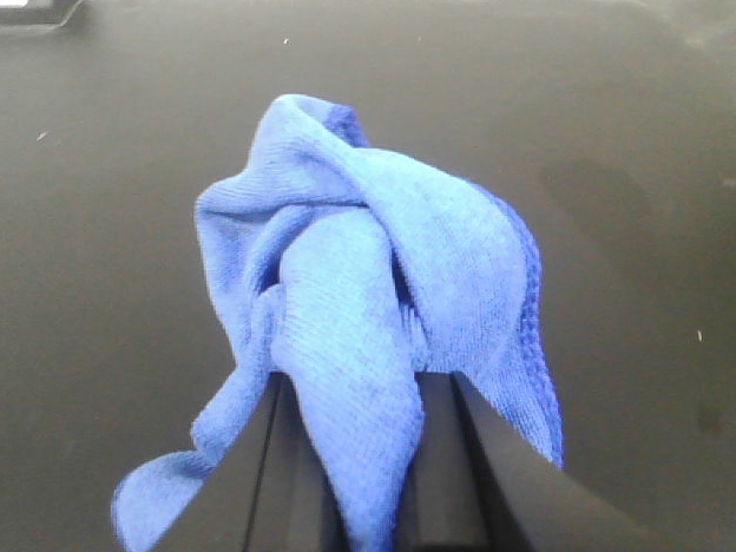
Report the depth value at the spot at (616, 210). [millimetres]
494mm

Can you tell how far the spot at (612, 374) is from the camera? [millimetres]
393mm

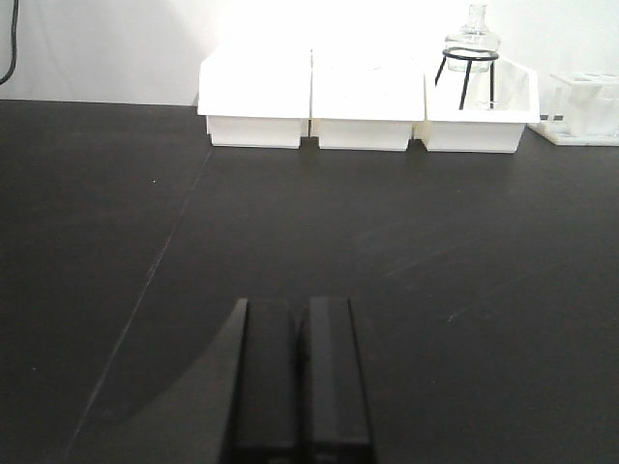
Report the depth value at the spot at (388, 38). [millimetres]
813mm

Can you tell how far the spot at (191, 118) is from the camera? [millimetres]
799mm

